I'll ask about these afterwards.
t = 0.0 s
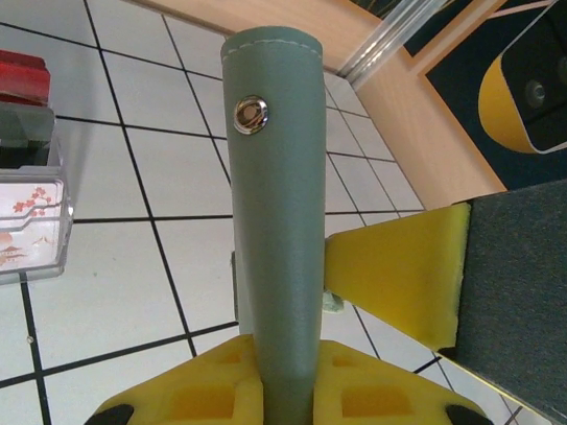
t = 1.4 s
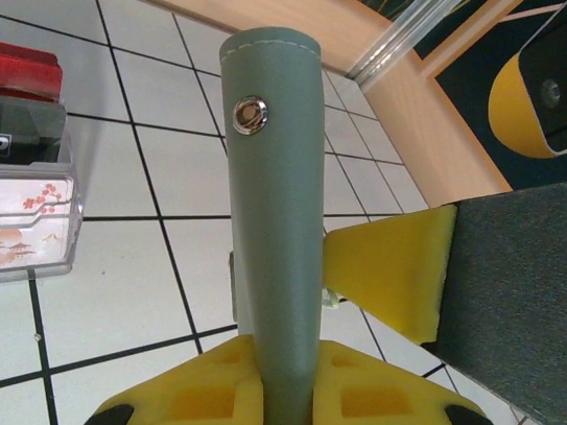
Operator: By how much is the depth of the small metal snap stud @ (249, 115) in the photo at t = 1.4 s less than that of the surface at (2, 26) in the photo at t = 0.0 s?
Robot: 0.278 m
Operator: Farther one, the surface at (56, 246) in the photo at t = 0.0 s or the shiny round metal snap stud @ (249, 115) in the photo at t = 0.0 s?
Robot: the surface at (56, 246) in the photo at t = 0.0 s
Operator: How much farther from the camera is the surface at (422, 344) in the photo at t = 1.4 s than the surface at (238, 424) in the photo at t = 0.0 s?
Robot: 0.037 m
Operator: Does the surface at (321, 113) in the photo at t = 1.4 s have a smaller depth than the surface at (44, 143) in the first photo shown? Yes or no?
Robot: yes
